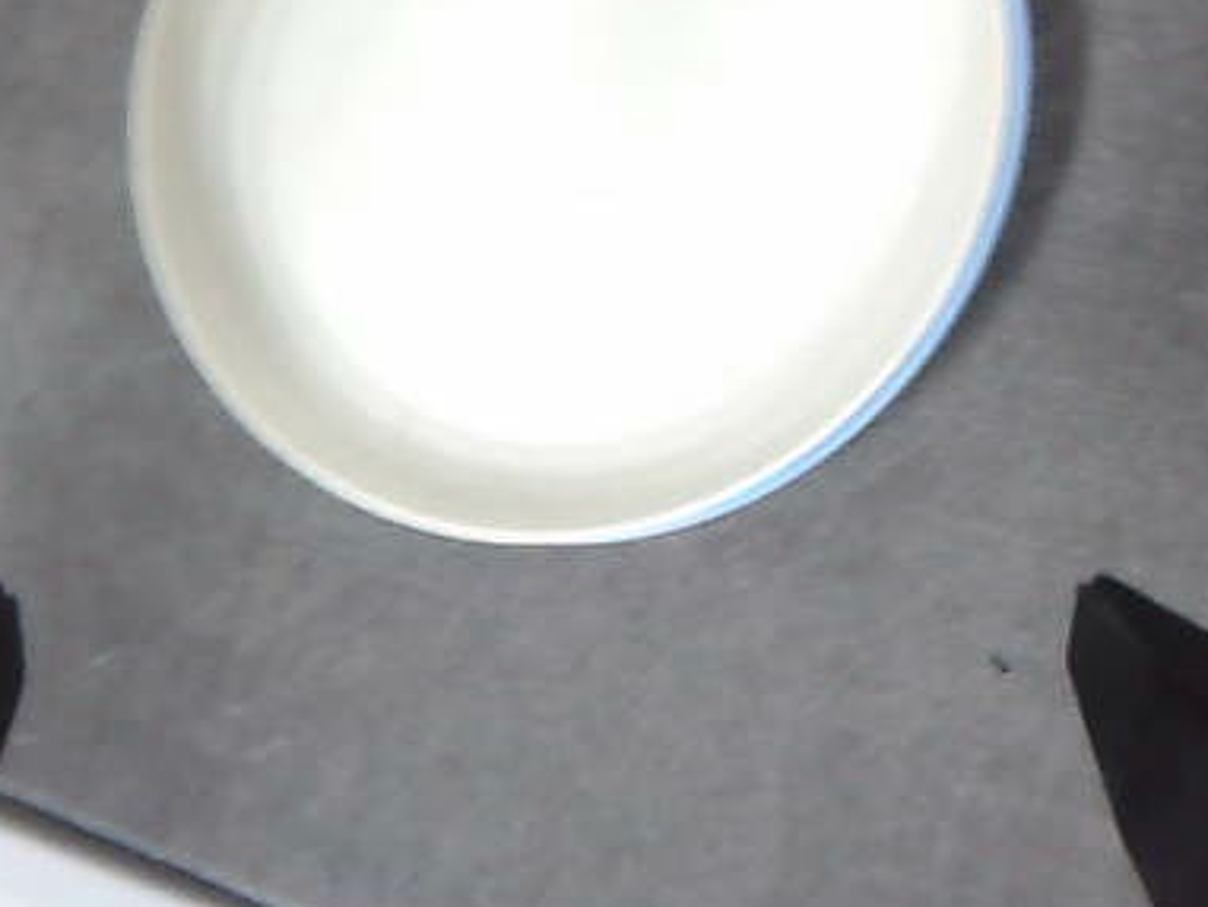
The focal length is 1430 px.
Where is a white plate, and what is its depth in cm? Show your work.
Location: (578, 74)
Edges: (131, 103), (1025, 103)
Size in pixels = 1025 - 131 = 894 px
Actual size ≈ 22.3 cm
Depth = focal length * actual size / size in pixels = 1430 * 22.3 / 894 = 35.7 cm
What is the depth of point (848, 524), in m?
0.319
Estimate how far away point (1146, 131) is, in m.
0.309
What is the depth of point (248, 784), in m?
0.363
